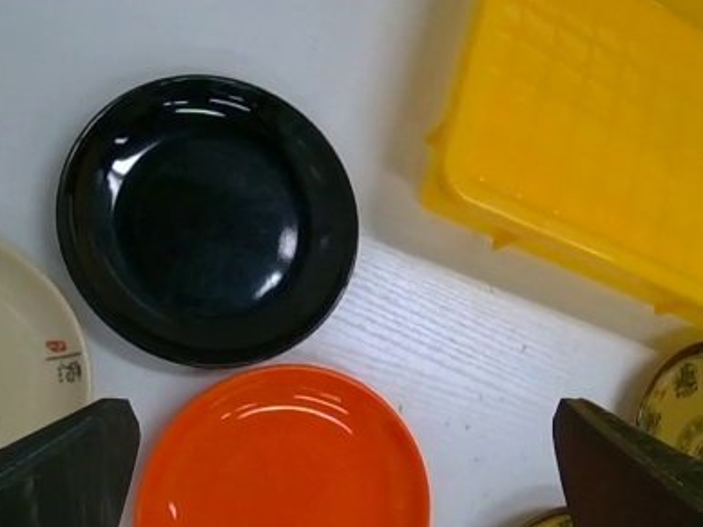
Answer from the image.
Would cropping away the right half of the photo leave the part of the black plate seen at (209, 230) in it? yes
The black plate seen at (209, 230) gets reached by a sideways scan starting at the image centre if the scan goes which way, left or right? left
If this photo were rotated 360 degrees, which side would the yellow plastic bin seen at (676, 122) be on, right or left? right
